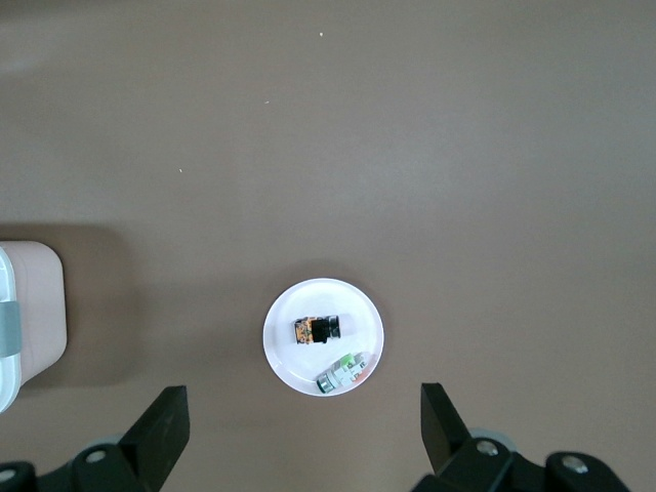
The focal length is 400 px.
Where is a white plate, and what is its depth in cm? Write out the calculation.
Position in the image: (297, 363)
Opposite edges: (281, 295), (365, 379)
Apparent span = sqrt((365 - 281)^2 + (379 - 295)^2) = 119 px
Physical span: about 18.1 cm
Depth = focal length * physical span / apparent span = 400 * 18.1 / 119 = 60.8 cm
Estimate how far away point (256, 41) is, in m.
0.592
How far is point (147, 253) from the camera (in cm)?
61.5
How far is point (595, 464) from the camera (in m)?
0.093
